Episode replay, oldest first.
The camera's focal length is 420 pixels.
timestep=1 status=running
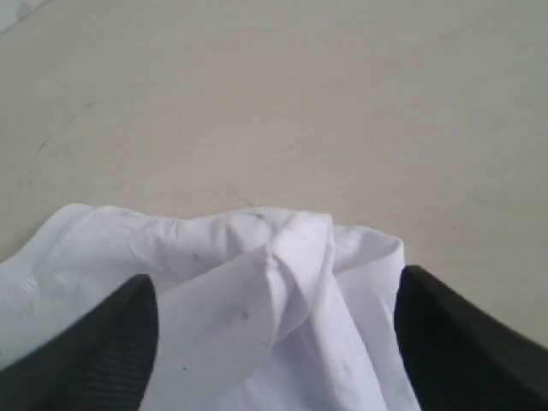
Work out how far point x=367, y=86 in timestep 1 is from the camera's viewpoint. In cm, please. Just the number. 19.2
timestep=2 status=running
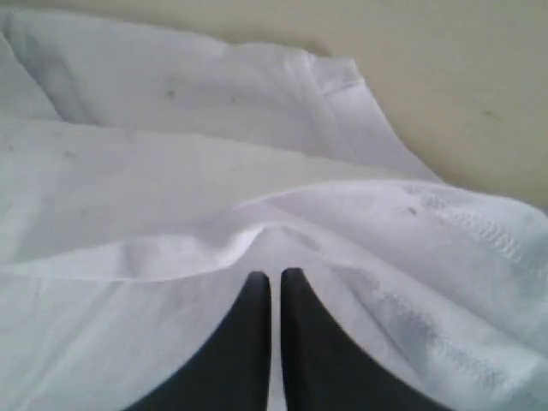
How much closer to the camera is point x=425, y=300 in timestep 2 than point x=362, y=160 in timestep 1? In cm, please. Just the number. 3.2
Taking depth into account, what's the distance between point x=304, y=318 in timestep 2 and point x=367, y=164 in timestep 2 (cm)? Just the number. 9.1
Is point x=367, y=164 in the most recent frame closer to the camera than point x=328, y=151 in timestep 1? yes
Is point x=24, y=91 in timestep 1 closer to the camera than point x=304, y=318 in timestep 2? no
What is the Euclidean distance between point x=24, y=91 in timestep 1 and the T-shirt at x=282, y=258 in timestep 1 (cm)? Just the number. 26.8
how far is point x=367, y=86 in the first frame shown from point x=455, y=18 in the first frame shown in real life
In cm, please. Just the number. 4.4
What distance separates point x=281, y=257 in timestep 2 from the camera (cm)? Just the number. 16.5
